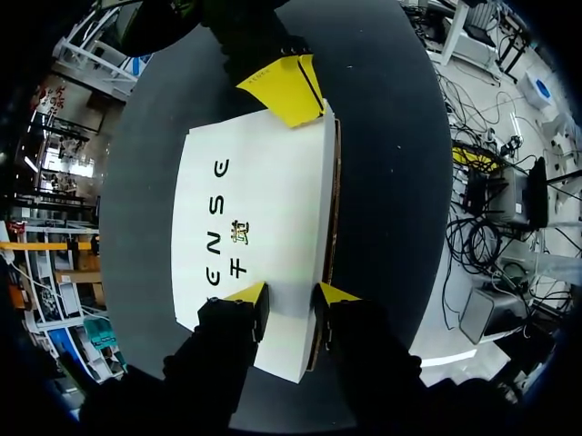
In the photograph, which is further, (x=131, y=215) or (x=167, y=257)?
(x=131, y=215)

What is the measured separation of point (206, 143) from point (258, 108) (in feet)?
0.244

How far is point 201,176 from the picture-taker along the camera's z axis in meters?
0.136

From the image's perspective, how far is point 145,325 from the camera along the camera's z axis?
0.233m

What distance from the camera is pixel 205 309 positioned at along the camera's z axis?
0.073m

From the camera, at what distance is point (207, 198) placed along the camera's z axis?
130mm

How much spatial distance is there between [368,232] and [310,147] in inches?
3.28

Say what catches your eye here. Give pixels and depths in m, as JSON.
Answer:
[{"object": "box", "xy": [265, 228], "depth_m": 0.109}]

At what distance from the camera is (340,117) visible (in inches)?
6.03

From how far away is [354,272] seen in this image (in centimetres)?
14.5

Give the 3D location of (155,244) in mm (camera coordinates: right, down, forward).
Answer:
(-193, 44, 217)

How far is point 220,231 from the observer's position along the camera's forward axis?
123mm

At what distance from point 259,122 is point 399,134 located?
0.117 meters

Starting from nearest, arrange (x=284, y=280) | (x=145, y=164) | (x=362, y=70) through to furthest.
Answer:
(x=284, y=280) < (x=362, y=70) < (x=145, y=164)

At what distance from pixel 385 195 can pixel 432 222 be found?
0.048 metres

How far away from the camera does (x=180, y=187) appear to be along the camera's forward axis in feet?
0.485

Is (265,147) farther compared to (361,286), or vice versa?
(361,286)

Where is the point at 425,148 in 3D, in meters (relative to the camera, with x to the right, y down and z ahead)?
(0.115, -0.056, 0.131)
